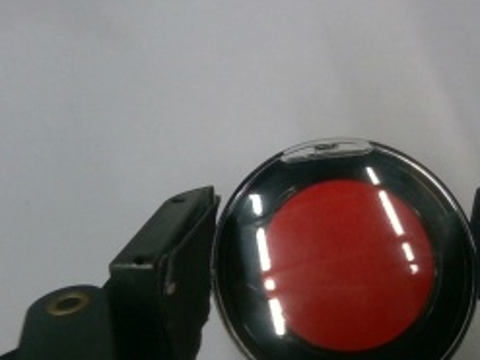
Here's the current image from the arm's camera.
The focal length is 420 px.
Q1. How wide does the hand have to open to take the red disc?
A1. Roughly 33mm.

